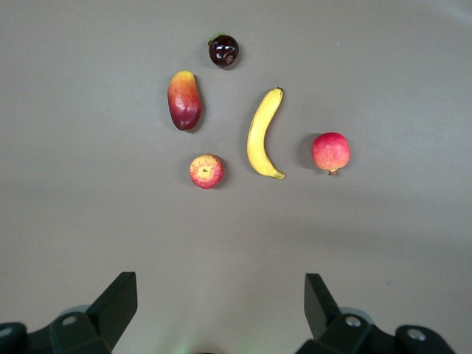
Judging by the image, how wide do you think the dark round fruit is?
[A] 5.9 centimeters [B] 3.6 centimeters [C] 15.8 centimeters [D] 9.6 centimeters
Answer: A
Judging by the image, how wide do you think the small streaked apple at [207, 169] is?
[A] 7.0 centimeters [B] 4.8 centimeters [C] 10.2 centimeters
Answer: A
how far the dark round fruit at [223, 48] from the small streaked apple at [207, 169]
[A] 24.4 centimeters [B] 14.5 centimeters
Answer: A
